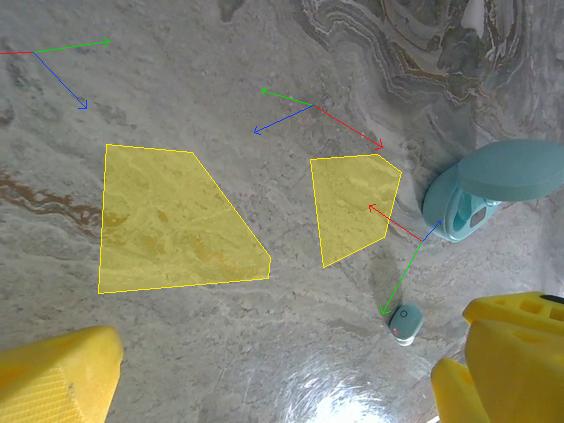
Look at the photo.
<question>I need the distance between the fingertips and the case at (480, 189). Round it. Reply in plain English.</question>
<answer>Distance from the claw tips to the case at (480, 189) is estimated at 0.11 m.</answer>
